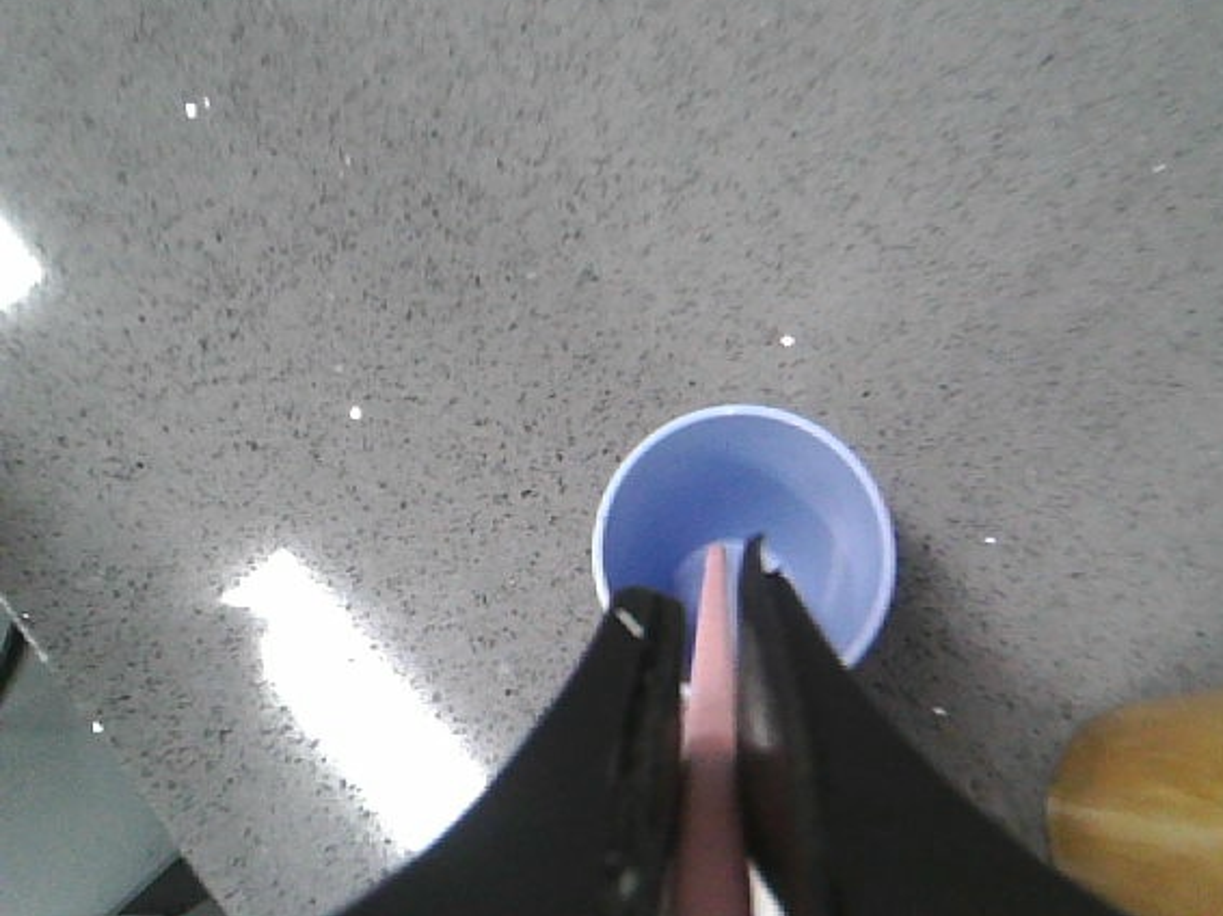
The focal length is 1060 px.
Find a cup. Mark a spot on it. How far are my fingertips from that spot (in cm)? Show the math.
Where the fingertips would meet: pixel (711, 666), depth ~ 11.7 cm
Cup: pixel (731, 474), depth ~ 32.7 cm
Ahead = object depth - fingertip depth = 32.7 - 11.7 = 21.0 cm
Right of the fingertips ~ 1.1 cm
Down from the fingertips ~ -0.1 cm
Straight-line distance = sqrt(ahead**2 + right**2 + down**2) = sqrt(21.0**2 + 1.1**2 + (-0.1)**2) = 21.0 cm
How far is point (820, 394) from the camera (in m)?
0.405
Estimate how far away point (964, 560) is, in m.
0.382
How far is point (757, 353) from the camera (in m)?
0.411
